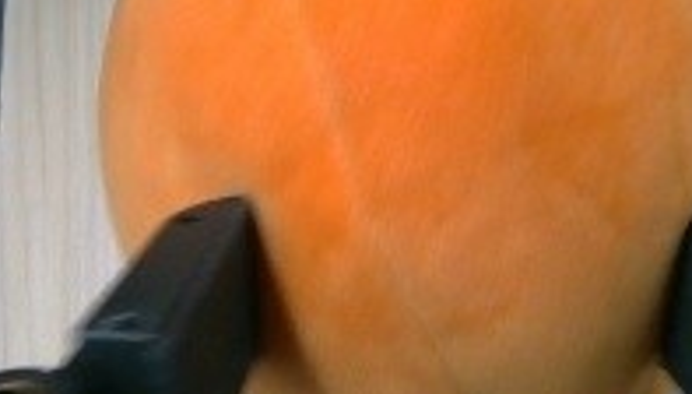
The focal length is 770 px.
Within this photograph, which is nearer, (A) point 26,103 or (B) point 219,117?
(B) point 219,117

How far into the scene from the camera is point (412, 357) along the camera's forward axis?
86 millimetres

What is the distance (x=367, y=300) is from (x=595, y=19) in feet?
0.132

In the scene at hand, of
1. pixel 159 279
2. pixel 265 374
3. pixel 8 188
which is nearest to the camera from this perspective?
pixel 159 279

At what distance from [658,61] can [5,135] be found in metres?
0.193

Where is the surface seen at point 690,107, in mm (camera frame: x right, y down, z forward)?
(40, -10, 86)

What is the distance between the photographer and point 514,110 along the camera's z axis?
82 mm

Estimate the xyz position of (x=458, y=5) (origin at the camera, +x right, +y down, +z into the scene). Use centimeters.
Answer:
(1.2, -2.1, 8.2)

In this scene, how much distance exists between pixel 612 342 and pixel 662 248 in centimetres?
1.3

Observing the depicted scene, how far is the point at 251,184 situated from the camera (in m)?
0.091

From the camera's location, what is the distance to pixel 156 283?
76 mm

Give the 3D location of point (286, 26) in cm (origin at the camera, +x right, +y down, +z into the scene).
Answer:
(-0.7, -1.9, 8.6)

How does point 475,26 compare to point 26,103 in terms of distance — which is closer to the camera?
point 475,26

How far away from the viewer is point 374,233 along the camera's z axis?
0.084 m

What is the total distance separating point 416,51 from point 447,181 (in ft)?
0.047

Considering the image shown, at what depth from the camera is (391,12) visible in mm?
83

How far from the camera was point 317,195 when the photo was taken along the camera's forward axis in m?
0.086

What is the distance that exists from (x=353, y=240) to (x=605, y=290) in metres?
0.030

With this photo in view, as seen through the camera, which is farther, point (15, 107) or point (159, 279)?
point (15, 107)

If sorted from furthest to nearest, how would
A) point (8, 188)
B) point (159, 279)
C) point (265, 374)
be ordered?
point (8, 188) → point (265, 374) → point (159, 279)

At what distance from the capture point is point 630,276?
87 millimetres

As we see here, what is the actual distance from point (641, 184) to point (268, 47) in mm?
45

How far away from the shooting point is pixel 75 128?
0.222 metres
